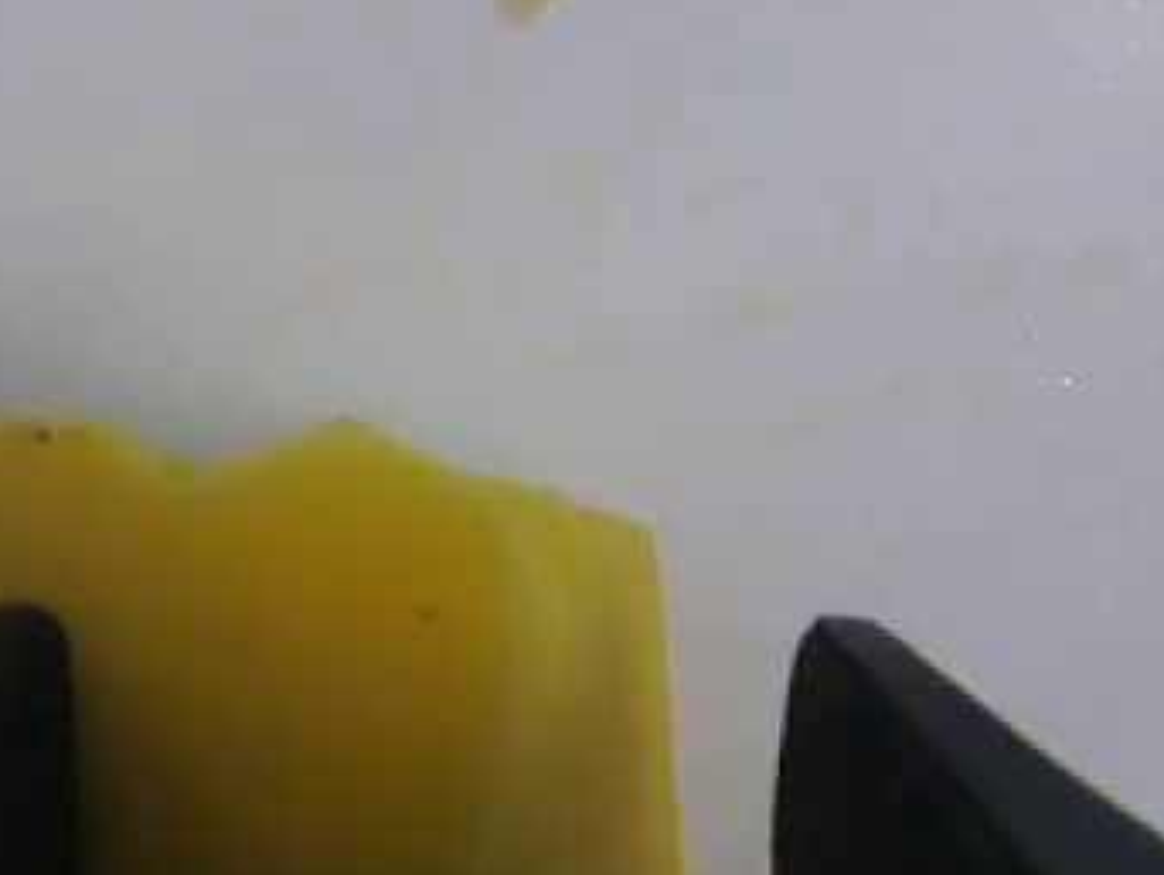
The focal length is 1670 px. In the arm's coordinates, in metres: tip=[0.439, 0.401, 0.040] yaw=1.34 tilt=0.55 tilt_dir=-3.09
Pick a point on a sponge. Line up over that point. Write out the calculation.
Sponge: pixel (311, 594)
Going straight down, the gripper lands at: (429, 826)
Error right in the image ≈ -0.008 m
Error up in the image ≈ 0.017 m
Image right, in the arm's axes = (cos(yaw), sin(yaw)) = (cos(1.34), sin(1.34)) = (0.229, 0.973)
Image up, in the arm's axes = (-sin(yaw), cos(yaw)) = (-0.973, 0.229)
Move = error right × image right + error up × image up = -0.008 × (0.229, 0.973) + 0.017 × (-0.973, 0.229) = (-0.018, -0.004) m
New position = tip + move = (0.439, 0.401) + (-0.018, -0.004) = (0.421, 0.397) m
Length of the move = √((-0.018)² + (-0.004)²) = 0.018 m
Lined up to begin with (within 0.02 m)? 0.018 < 0.02, so yes
